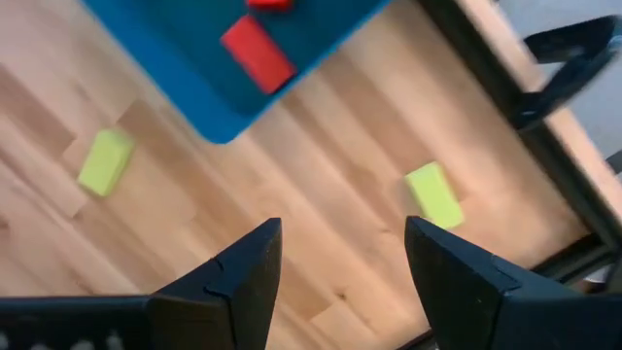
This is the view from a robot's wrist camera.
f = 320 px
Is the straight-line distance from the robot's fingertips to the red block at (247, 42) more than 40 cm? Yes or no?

no

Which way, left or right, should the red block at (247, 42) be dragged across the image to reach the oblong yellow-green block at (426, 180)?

right

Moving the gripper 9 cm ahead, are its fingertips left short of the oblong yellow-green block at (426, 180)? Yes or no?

yes

